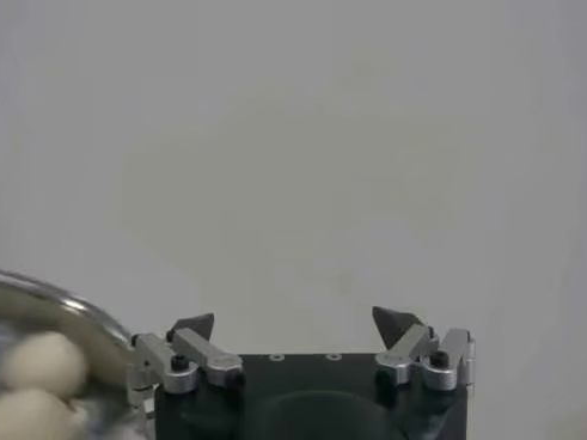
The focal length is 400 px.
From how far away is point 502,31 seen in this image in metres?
0.53

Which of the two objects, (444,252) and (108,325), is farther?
(444,252)

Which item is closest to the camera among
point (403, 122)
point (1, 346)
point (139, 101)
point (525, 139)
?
point (1, 346)

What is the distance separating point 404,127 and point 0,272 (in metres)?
0.53

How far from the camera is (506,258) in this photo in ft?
1.58

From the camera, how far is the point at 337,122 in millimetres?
587

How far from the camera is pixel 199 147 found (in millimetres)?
654

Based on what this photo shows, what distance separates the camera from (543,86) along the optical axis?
1.643 ft

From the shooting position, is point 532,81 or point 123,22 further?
point 123,22

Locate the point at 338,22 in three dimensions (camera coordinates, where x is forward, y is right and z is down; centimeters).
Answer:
(61.0, 6.9, -30.3)

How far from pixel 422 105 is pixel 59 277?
2.193 ft

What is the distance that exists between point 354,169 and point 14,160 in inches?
27.21

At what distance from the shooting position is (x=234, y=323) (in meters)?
0.57

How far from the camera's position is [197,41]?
70.0cm

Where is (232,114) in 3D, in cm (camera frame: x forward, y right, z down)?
(64.8, -10.1, -17.4)

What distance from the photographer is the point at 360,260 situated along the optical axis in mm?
531

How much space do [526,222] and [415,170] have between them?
0.15 metres

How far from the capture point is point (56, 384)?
15.31 inches

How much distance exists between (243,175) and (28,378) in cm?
38.1

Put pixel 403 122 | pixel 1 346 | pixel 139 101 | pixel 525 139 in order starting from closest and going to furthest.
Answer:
1. pixel 1 346
2. pixel 525 139
3. pixel 403 122
4. pixel 139 101

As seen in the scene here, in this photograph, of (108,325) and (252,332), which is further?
(252,332)

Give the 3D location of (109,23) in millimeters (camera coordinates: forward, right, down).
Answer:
(776, -369, -394)

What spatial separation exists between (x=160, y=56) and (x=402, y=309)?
0.60 meters
